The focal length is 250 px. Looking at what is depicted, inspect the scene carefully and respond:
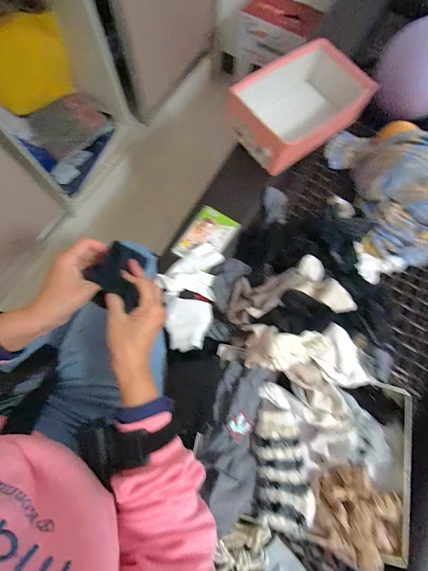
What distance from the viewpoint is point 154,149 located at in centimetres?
114.4

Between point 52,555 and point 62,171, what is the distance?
1.30m

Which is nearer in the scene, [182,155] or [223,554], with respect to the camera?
[223,554]

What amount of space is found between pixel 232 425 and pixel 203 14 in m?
1.52

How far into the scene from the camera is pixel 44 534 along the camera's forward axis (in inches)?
7.67

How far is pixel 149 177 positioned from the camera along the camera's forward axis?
116.9 centimetres

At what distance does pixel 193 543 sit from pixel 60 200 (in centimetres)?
117.4

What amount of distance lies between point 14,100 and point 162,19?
0.78 meters

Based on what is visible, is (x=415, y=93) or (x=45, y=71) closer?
(x=415, y=93)

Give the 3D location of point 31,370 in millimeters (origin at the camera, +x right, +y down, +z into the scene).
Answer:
(-323, 150, 440)

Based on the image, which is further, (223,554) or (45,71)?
(45,71)

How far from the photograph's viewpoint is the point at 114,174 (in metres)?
1.15

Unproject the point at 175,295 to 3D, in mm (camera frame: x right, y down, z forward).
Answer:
(-76, 19, 489)

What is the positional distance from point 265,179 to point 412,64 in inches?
18.95

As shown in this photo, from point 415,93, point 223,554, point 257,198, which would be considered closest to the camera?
point 223,554

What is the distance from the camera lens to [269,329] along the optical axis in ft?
1.47

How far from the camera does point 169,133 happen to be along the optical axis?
44.31 inches

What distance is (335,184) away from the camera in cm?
63.9

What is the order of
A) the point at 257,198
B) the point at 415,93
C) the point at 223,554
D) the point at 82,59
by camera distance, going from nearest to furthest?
the point at 223,554 < the point at 257,198 < the point at 415,93 < the point at 82,59

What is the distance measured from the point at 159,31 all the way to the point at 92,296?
1.37m

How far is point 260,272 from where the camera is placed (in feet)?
1.71

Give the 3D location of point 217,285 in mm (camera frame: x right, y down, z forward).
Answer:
(6, 0, 507)

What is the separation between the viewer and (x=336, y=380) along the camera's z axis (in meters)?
0.46
